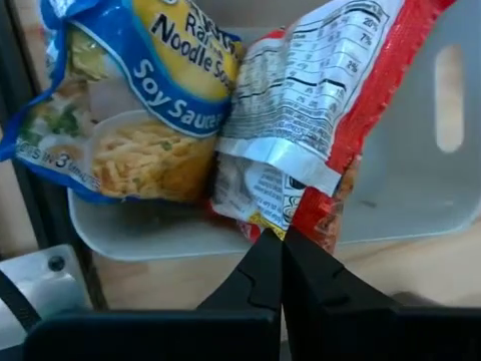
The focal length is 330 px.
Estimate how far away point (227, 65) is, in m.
0.156
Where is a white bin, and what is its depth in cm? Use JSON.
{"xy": [419, 192], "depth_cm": 19.3}
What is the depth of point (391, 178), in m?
0.229
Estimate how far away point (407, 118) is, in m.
0.207
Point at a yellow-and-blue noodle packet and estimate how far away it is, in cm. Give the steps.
Position in the image: (111, 134)
Opposite edges: (50, 74), (220, 124)
Apparent span = sqrt((220 - 50)^2 + (124 - 74)^2) = 177 px
Physical span ≈ 7.1 cm
Distance = focal length * physical span / apparent span = 330 * 7.1 / 177 = 13.2 cm
